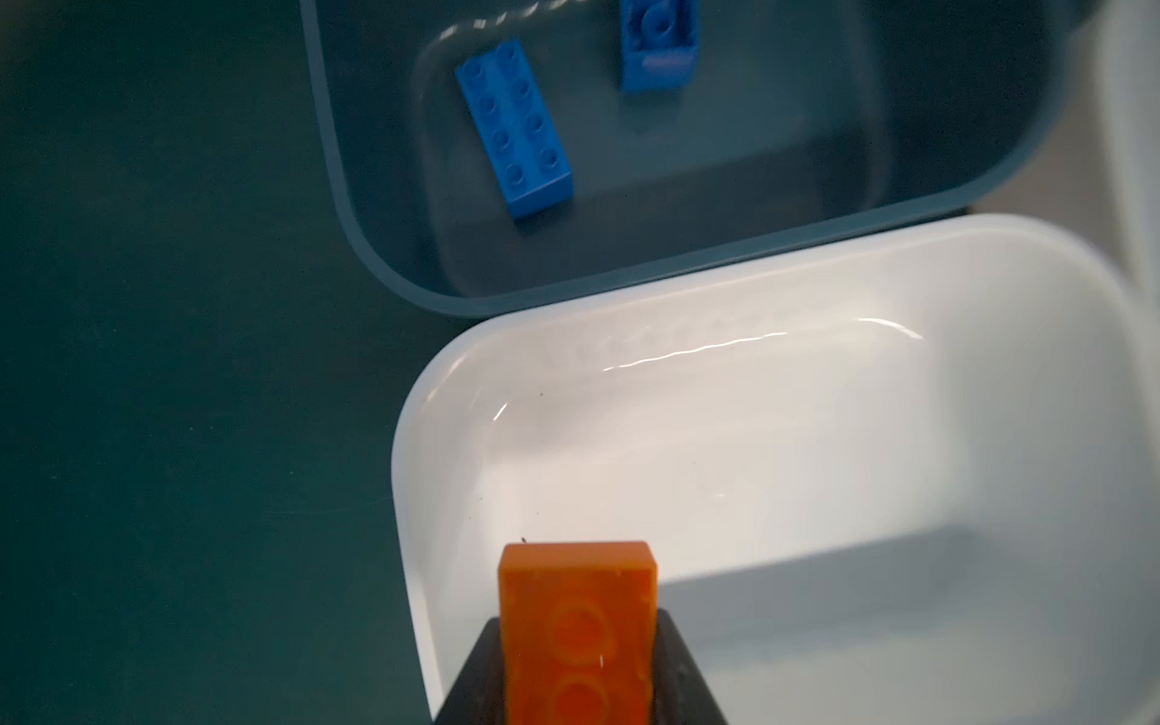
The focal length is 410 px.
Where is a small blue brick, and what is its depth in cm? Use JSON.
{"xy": [501, 94], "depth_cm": 18.3}
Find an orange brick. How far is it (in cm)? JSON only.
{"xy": [577, 592], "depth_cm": 7.6}
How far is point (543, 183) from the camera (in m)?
0.18
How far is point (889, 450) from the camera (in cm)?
19.0
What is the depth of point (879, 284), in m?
0.16
